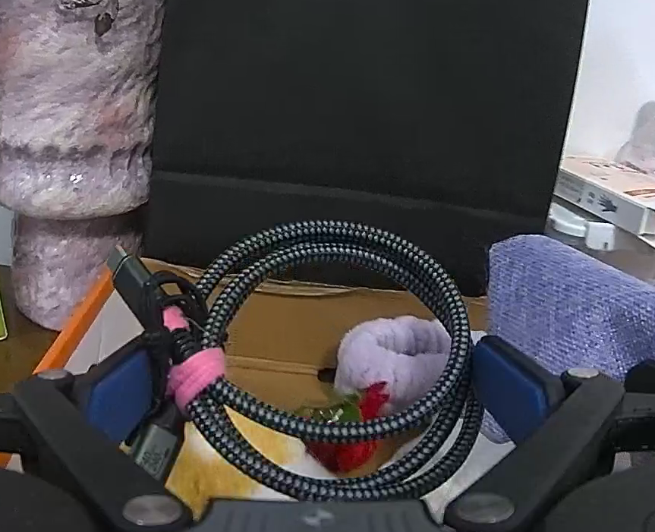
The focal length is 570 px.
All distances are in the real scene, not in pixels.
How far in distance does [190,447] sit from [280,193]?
16.8 cm

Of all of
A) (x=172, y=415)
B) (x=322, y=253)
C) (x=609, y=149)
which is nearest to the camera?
(x=172, y=415)

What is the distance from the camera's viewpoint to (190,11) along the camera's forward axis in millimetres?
295

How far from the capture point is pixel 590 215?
14.56 inches

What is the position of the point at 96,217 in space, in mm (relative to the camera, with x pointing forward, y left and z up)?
(347, 151, 29)

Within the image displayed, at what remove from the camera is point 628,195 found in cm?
34.2

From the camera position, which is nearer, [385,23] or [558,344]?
[558,344]

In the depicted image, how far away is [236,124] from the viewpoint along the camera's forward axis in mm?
324

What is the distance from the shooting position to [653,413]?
0.279 ft

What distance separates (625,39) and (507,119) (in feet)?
0.673

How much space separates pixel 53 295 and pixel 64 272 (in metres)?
0.020

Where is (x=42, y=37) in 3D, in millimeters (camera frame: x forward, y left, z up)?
(275, 163, 127)

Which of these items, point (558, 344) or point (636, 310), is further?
point (558, 344)

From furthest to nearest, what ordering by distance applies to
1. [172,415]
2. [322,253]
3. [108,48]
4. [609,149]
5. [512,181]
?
[609,149], [512,181], [108,48], [322,253], [172,415]

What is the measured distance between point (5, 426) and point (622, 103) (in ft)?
1.660

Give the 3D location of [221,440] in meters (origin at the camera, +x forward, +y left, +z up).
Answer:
(0.130, 0.025, -0.042)

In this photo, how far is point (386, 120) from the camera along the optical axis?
0.326m

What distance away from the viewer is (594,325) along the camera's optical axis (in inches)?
7.51

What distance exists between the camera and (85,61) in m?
0.289

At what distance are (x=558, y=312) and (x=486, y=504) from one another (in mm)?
159

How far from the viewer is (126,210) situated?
34.3cm

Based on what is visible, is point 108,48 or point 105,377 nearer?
point 105,377

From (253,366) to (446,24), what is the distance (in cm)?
24.8
